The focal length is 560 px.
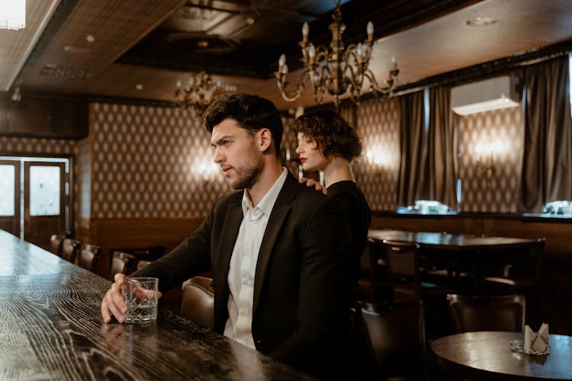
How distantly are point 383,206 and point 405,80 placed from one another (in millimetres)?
2160

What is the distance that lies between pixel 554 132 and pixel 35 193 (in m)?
8.62

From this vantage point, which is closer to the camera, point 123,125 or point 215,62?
point 215,62

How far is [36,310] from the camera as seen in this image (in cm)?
169

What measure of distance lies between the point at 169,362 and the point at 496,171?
24.1 ft

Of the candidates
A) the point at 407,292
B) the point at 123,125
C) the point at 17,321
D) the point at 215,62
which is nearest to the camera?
the point at 17,321

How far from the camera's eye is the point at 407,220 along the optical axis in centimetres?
898

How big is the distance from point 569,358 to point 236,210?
150cm

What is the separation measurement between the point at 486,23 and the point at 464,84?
217cm

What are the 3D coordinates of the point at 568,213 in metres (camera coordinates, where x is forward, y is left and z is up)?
(6.93, -3.47, -0.29)

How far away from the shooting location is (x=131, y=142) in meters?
10.5

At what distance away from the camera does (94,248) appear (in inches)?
166

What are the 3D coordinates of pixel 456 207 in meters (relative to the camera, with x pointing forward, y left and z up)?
(8.25, -2.49, -0.25)

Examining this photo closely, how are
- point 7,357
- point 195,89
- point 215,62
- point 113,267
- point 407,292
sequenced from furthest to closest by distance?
point 215,62 > point 195,89 > point 407,292 > point 113,267 > point 7,357

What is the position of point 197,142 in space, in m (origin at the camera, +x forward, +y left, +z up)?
(11.05, 1.72, 0.95)

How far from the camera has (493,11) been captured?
5.52 metres

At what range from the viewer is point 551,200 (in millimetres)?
6973

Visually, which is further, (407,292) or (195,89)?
(195,89)

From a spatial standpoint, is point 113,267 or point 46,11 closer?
point 113,267

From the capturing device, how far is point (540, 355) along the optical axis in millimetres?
2346

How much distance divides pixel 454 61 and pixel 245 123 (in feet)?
20.8

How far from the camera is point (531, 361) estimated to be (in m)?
2.27

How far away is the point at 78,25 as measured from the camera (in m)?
5.97
